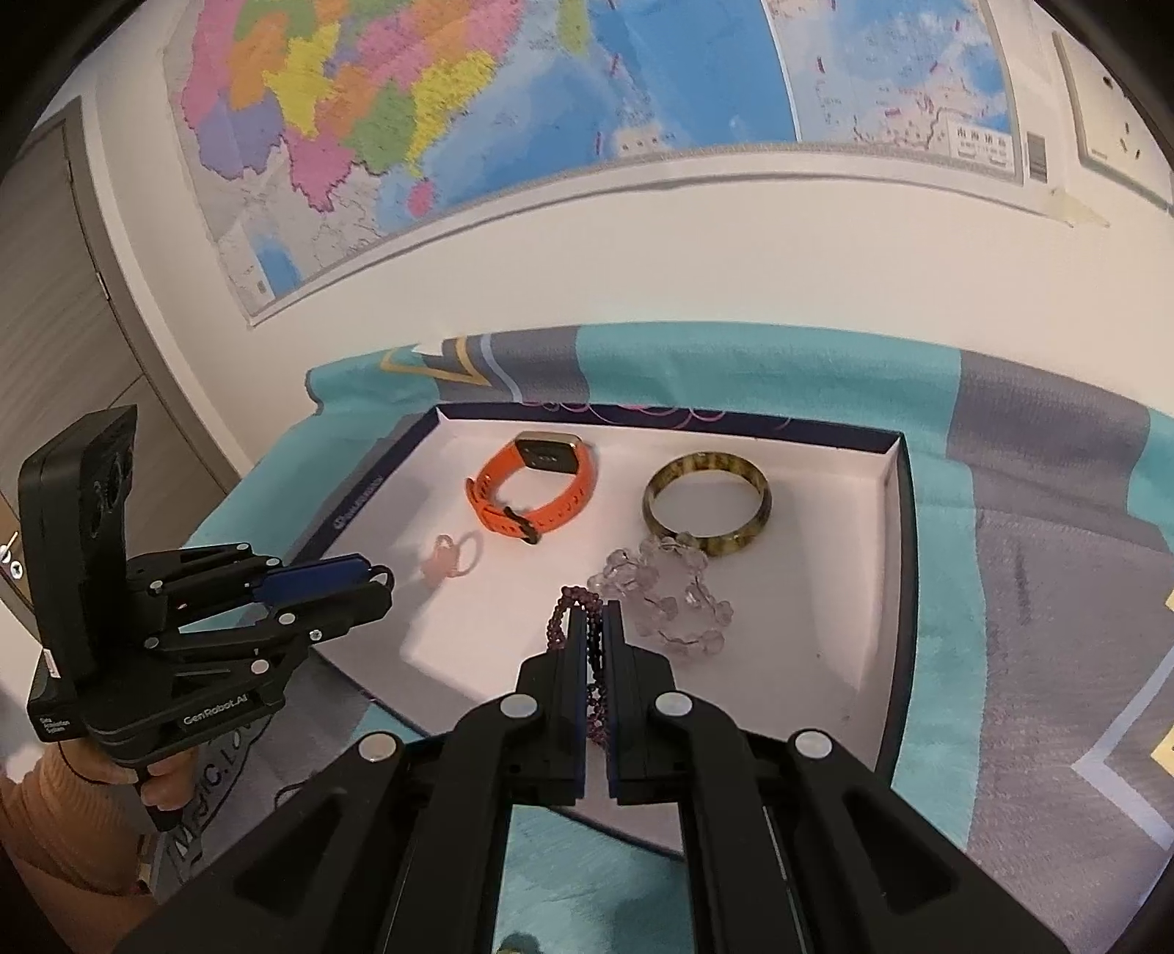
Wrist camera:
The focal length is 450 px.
Q1. Between saying the colourful map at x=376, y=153 is on the photo's right and saying it is on the photo's left, which is accurate, the second or the first?
(a) the second (b) the first
A1. a

Q2. If the picture were mirrored top-to-bottom, would the colourful map then sit nearer the top edge than the orange watch?
(a) yes (b) no
A2. b

